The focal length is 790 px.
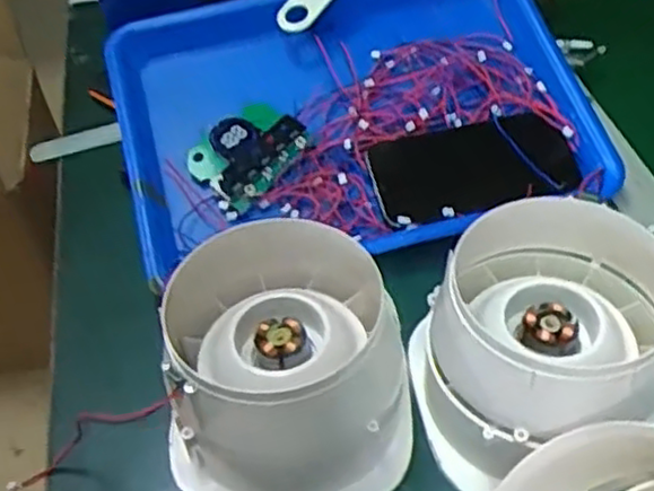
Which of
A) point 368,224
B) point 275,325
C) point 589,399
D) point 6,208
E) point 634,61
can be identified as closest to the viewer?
point 589,399

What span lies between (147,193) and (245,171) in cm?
7.0

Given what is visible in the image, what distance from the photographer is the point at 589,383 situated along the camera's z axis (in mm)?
363

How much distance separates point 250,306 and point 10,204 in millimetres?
765

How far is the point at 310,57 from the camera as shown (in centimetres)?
62.2

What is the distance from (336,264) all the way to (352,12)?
0.28 m

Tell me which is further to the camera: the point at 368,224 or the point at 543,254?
the point at 368,224

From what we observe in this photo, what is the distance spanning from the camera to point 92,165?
66.5 centimetres

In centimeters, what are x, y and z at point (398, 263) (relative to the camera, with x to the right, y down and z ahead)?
(4.7, 1.2, 51.5)

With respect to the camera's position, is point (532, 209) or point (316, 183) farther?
point (316, 183)

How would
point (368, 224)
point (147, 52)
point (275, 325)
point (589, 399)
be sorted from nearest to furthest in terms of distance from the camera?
point (589, 399) < point (275, 325) < point (368, 224) < point (147, 52)

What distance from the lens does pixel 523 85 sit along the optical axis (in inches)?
23.53

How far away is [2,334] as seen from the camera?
4.135 ft

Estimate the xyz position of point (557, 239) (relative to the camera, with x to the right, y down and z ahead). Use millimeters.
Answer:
(133, -3, 455)

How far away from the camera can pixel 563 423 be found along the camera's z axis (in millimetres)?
379

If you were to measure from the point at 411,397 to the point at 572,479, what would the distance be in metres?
0.10

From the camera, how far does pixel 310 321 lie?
430mm

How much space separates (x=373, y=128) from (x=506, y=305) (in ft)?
0.66

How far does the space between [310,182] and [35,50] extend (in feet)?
3.50

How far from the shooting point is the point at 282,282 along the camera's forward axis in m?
0.46

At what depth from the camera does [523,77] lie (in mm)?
602

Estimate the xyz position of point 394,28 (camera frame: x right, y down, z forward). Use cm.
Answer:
(5.8, -18.4, 66.4)

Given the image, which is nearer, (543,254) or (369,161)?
(543,254)
